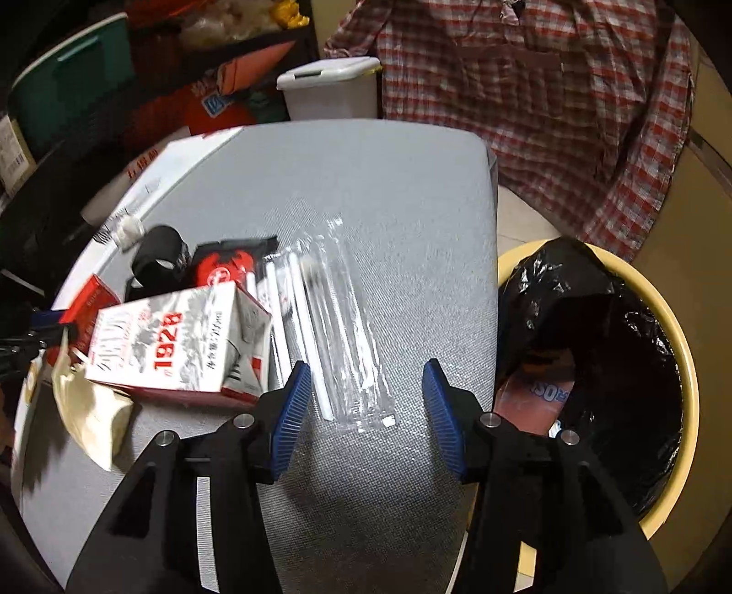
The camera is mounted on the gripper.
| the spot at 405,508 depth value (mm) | 96 |
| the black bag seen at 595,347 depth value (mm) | 233 |
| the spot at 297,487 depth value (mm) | 104 |
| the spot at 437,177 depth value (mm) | 221 |
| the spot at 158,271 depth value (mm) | 141 |
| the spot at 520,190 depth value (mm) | 657 |
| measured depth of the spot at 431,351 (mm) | 137 |
